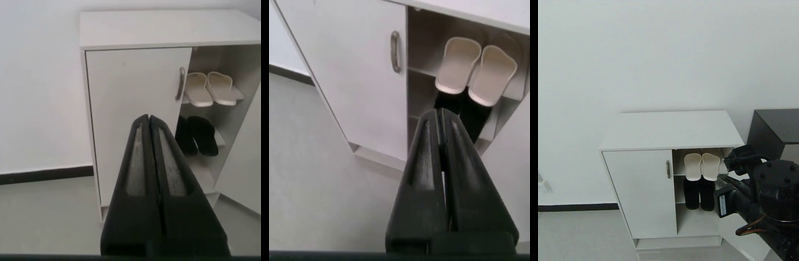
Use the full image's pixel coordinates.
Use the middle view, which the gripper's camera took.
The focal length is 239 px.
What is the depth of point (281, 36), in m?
1.087
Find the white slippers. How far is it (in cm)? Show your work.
Location: (473, 65)
Edge pixels: (444, 53), (513, 76)
Span in the image = sqrt((513 - 444)^2 + (76 - 53)^2) = 73 px
True span: about 18.8 cm
Distance from the camera = focal length * true span / span in the image = 239 * 18.8 / 73 = 61.6 cm
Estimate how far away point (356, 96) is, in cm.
69.3
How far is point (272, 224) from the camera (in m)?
1.065
